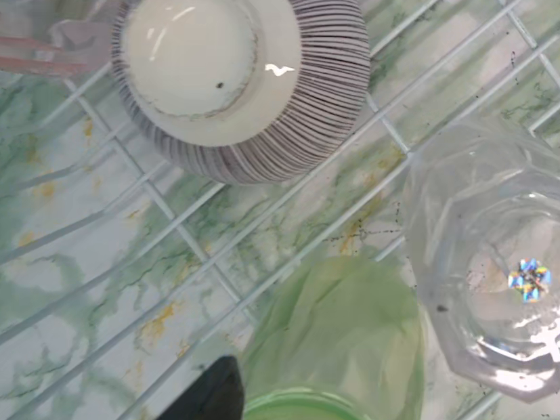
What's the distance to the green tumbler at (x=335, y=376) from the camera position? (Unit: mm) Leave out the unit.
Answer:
160
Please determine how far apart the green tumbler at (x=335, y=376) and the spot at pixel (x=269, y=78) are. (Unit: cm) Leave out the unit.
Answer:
10.1
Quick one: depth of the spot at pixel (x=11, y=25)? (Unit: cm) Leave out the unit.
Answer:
20.2
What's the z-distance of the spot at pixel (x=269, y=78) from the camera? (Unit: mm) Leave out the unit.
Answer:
179
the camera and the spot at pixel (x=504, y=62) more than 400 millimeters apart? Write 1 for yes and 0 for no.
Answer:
0
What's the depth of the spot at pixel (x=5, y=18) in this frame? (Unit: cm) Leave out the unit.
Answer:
19.8
